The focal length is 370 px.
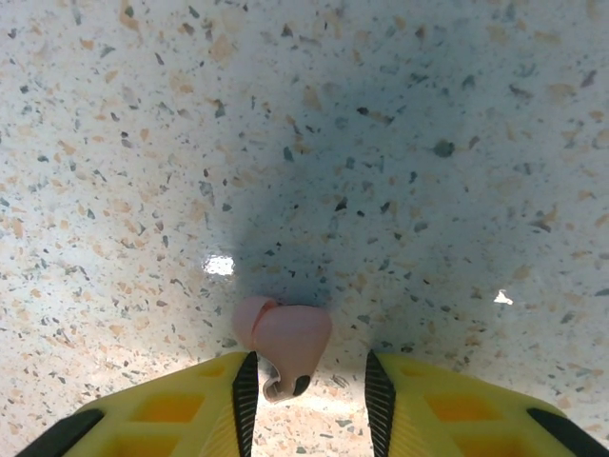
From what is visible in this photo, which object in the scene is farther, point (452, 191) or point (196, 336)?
point (196, 336)

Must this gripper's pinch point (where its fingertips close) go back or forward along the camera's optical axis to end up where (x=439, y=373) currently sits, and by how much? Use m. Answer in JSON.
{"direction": "back", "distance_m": 0.018}

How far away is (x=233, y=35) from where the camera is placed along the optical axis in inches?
2.82

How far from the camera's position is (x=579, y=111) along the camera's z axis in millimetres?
65

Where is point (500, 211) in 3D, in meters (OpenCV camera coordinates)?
(0.038, -0.004, 0.073)

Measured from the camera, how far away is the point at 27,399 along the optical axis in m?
0.124

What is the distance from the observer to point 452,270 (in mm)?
79

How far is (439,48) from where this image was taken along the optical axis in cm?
6.6

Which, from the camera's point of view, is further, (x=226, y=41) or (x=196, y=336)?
(x=196, y=336)

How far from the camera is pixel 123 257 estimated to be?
0.095m

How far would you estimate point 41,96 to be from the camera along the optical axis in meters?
0.084

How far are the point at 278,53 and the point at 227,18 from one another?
1.2 cm

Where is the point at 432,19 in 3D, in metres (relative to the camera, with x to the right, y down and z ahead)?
(0.022, -0.037, 0.064)

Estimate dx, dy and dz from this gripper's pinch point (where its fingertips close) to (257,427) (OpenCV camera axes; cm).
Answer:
(-1.5, 2.2, 1.4)

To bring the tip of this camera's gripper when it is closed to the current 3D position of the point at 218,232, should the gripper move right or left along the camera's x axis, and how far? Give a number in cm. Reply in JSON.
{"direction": "left", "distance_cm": 2.2}

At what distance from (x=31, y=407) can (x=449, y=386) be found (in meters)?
0.135

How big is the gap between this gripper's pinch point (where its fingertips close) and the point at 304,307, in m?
0.018

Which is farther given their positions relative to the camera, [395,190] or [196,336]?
[196,336]

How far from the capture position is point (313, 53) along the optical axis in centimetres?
7.0

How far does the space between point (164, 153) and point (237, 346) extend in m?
0.052

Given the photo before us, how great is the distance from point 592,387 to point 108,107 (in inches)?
4.89

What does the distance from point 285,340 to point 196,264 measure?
29 mm

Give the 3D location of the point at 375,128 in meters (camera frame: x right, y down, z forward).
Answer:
(0.014, -0.020, 0.072)

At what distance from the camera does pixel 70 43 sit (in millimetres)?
79

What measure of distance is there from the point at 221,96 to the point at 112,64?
0.082 feet
